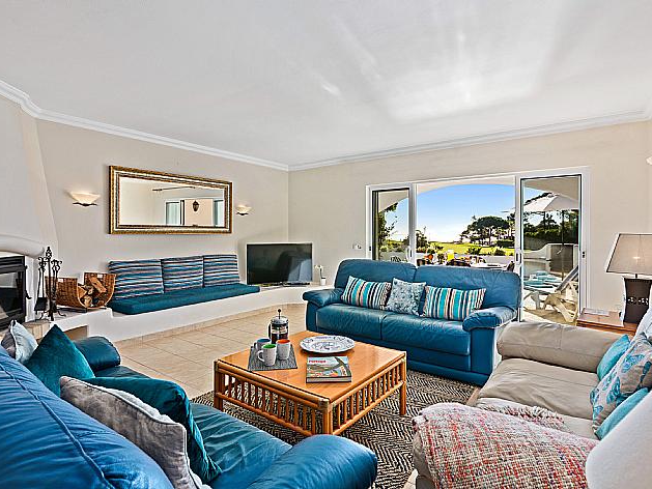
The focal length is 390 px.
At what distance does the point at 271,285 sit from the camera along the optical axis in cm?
666

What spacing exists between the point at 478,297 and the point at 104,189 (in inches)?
179

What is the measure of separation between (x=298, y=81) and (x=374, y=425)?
9.00 feet

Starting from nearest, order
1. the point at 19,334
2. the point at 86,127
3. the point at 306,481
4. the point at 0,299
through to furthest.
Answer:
the point at 306,481
the point at 19,334
the point at 0,299
the point at 86,127

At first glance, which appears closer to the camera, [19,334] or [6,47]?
[19,334]

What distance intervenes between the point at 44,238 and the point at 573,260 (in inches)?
237

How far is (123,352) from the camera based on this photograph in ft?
13.7

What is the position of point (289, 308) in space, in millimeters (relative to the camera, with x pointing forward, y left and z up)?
(6649, 620, -1094)

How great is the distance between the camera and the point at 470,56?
280 cm

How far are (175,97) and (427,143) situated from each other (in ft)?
11.2

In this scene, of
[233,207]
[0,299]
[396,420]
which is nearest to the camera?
[396,420]

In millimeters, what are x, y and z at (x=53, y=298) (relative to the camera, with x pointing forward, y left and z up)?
(3965, 2771, -553)

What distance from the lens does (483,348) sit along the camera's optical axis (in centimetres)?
317

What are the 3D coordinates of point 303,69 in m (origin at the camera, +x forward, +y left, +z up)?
(3.06, 0.18, 1.38)

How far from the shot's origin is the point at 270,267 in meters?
6.63

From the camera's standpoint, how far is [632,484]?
45cm

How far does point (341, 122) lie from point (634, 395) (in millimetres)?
3791

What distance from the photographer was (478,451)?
3.66 ft

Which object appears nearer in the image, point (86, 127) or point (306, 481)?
point (306, 481)

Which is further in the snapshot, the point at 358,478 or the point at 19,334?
the point at 19,334

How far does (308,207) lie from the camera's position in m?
7.18

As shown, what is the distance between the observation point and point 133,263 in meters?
5.00

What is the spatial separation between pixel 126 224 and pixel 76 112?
4.76ft
